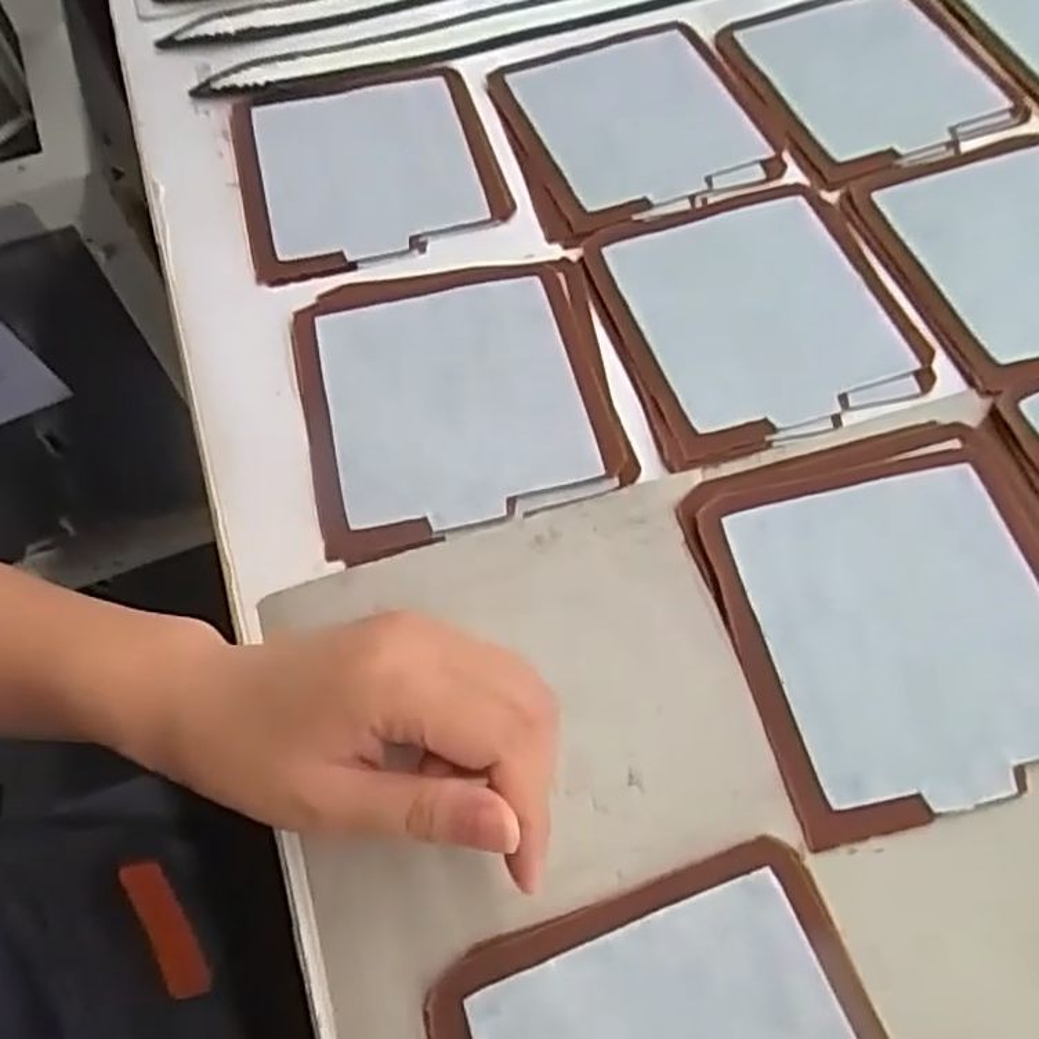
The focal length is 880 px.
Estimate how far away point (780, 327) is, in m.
0.40
